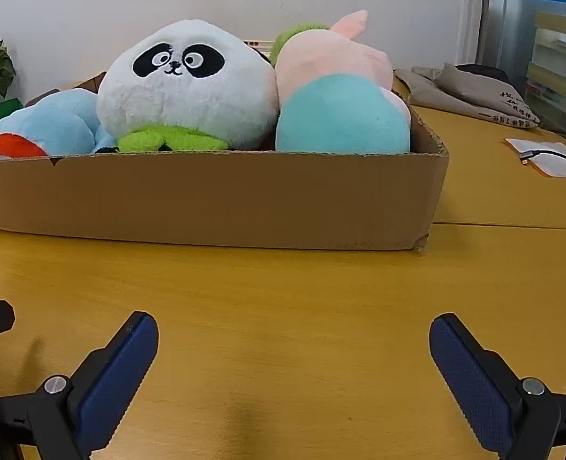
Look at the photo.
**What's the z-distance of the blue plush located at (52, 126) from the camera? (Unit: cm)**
22.4 centimeters.

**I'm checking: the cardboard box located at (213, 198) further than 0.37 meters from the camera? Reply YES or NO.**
NO.

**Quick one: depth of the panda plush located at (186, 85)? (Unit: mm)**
213 millimeters.

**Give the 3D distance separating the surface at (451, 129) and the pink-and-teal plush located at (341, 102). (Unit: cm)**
37.0 centimeters.

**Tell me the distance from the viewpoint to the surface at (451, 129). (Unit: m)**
0.467 meters.

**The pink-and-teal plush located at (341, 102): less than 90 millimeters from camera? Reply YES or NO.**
NO.

